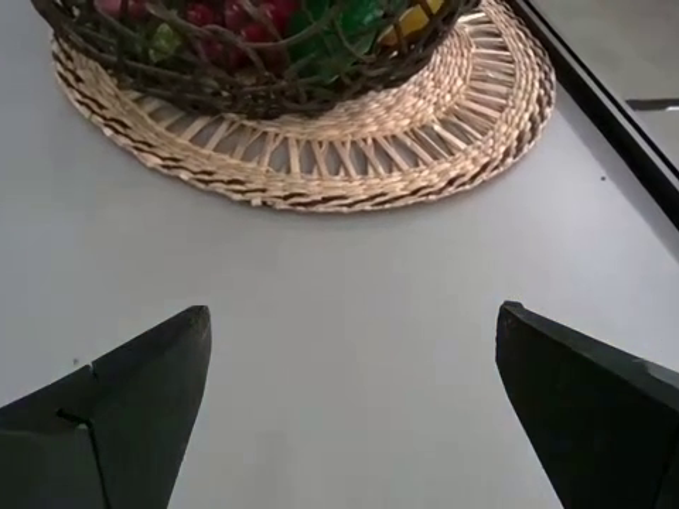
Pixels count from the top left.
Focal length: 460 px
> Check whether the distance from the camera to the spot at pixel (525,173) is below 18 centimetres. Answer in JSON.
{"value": false}
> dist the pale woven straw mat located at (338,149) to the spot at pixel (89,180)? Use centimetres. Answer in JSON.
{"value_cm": 14.3}
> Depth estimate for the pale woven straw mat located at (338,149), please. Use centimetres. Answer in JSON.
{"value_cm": 28.3}
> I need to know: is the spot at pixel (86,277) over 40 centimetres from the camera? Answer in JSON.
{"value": false}
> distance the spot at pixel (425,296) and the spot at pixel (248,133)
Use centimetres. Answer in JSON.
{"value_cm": 14.2}
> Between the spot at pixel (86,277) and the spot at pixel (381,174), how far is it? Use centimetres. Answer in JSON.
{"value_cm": 16.6}
